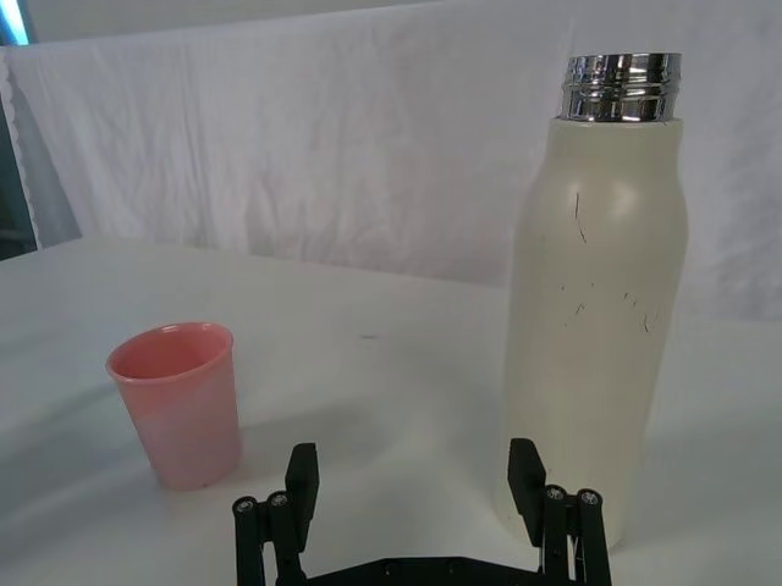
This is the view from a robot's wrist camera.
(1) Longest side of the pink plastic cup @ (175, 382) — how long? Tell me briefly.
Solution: Maybe 10.3cm.
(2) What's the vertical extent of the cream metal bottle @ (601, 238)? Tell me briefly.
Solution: I'd say 22.4cm.
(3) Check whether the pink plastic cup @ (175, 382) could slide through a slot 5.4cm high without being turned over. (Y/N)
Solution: N
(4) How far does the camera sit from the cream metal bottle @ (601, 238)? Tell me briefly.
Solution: The camera is 17.3cm from the cream metal bottle @ (601, 238).
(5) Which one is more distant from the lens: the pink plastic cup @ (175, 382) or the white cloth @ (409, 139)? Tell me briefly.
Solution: The white cloth, I'd say.
